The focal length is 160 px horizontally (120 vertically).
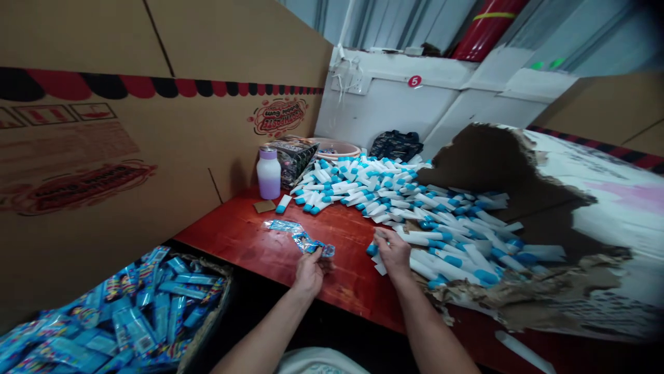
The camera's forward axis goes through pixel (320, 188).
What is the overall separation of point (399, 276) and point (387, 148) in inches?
27.09

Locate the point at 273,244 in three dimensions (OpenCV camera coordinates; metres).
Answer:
(-0.129, 0.204, 0.452)

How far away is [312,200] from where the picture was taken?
58.7cm

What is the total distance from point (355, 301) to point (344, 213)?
0.317m

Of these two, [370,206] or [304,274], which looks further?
[370,206]

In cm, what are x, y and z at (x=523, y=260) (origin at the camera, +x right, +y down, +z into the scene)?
(53.9, 25.4, 43.4)

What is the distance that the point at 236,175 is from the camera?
53.7cm

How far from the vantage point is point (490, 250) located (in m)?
0.438

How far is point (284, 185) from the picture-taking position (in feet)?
2.154

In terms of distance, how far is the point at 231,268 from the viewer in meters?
0.431

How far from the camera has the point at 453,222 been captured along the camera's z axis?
0.554m

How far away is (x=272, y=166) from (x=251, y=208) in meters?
0.206

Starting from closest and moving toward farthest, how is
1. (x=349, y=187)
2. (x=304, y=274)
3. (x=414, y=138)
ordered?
(x=304, y=274) < (x=349, y=187) < (x=414, y=138)

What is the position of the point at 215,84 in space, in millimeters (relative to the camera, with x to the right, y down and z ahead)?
(-214, -278, 333)

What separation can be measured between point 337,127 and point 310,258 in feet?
2.723

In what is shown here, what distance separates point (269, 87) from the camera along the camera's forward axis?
47.2cm

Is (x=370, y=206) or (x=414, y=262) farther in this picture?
(x=370, y=206)

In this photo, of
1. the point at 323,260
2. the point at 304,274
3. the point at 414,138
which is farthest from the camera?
the point at 414,138

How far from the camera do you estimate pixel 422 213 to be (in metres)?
0.581

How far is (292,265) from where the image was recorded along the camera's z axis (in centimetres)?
40.9

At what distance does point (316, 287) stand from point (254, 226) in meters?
0.271

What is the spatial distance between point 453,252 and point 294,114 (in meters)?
0.833

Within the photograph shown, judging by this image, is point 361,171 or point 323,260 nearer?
point 323,260
